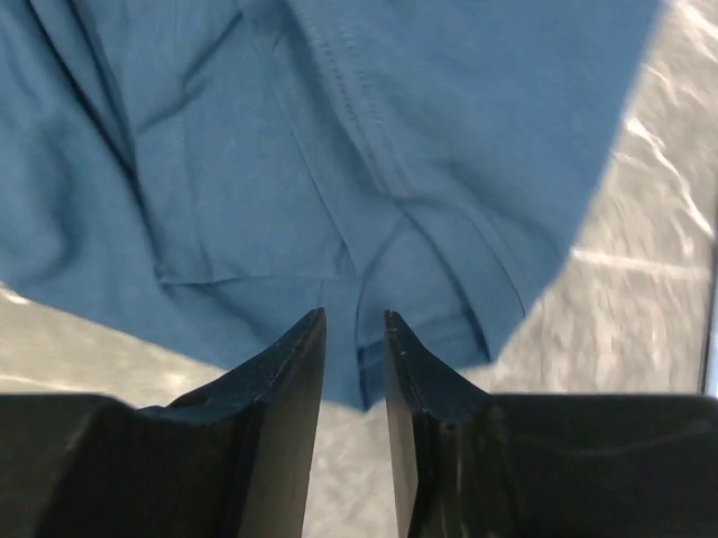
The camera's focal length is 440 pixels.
Prompt: Tell me if the spot at x=178, y=314 is nearer to the camera than 30 centimeters. True or false?
Response: true

Prompt: Does the spot at x=200, y=275 lie beyond 30 centimeters of the camera? True or false?
Response: false

Prompt: Could you estimate how far the spot at x=56, y=194 is from the camera, in cm?
Response: Depth: 18.5 centimeters.

Prompt: Depth of the spot at x=129, y=86 from the viewer, in cm?
Response: Maybe 17.2 centimeters.

Prompt: The spot at x=485, y=16 nearer to the lens than the spot at x=415, y=239? True or false?
Response: true

Prompt: camera to the spot at x=673, y=46 distance pls
Report lengths in cm.
Response: Maybe 17.7 centimeters.

Prompt: Estimate the true distance between the spot at x=200, y=275 and the spot at x=56, y=194. Report lengths in cm.
Response: Straight line: 6.7 centimeters.

